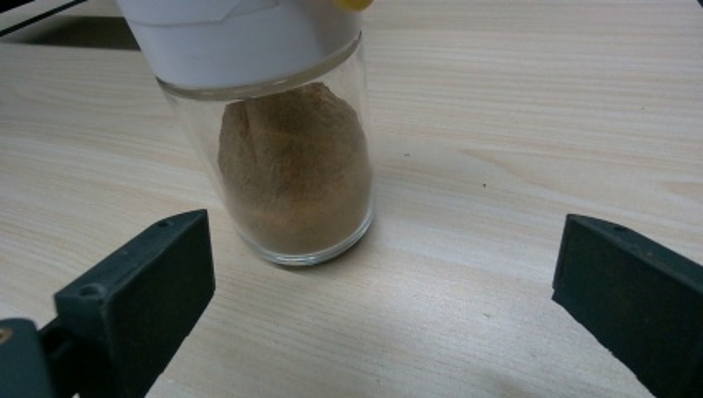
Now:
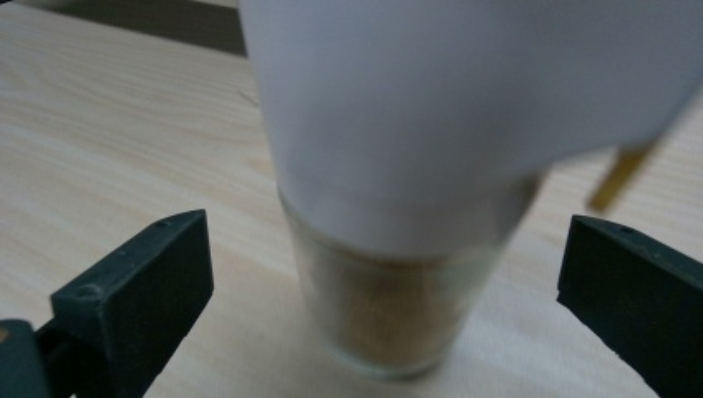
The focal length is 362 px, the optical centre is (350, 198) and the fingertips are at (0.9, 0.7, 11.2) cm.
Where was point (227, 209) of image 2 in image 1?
[178, 169]
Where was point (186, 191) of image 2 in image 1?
[143, 161]
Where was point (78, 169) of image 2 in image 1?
[50, 160]
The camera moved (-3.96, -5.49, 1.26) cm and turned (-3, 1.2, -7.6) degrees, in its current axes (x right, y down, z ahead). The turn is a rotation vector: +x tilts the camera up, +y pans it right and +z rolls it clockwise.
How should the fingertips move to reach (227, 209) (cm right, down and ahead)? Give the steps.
Match in image 1: (178, 169)
Lens distortion: small
Corrected for the turn = (178, 169) rotated by (3, -1.2, 7.6) degrees = (174, 126)
Disparity in y = 126 - 209 = -83 px
Pixels from centre = 126 - 198 = -72 px
Depth = (focal length · move down - pixels from centre · move ahead) / disparity = (362 · (-5.49) - (-72) · 1.26) / (-83) = (-1987.38 - (-90.72)) / (-83) = -1896.66 / (-83) = 22.9 cm
Right of the camera = (x - centre x) · depth / focal length = (227 - 350) · 22.9 / 362 = -7.8 cm
Down from the camera = (y - centre y) · depth / focal length = (209 - 198) · 22.9 / 362 = 0.7 cm
Offset = (right, down, depth) - fingertips = (-7.8, 0.7, 22.9) - (0.9, 0.7, 11.2) = (-8.7, 0.0, 11.7) cm
Would the fingertips close on that exact spot? no
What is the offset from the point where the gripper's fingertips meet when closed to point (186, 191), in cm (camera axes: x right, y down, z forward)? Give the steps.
Match in image 1: (143, 161)
Lens distortion: small
Corrected for the turn = (143, 161) rotated by (3, -1.2, 7.6) degrees = (139, 113)
Disparity in y = 113 - 191 = -78 px
Pixels from centre = 113 - 198 = -85 px
Depth = (focal length · move down - pixels from centre · move ahead) / disparity = (362 · (-5.49) - (-85) · 1.26) / (-78) = (-1987.38 - (-107.1)) / (-78) = -1880.28 / (-78) = 24.1 cm
Right of the camera = (x - centre x) · depth / focal length = (186 - 350) · 24.1 / 362 = -10.9 cm
Down from the camera = (y - centre y) · depth / focal length = (191 - 198) · 24.1 / 362 = -0.5 cm
Offset = (right, down, depth) - fingertips = (-10.9, -0.5, 24.1) - (0.9, 0.7, 11.2) = (-11.8, -1.2, 12.9) cm
Would the fingertips close on that exact spot? no
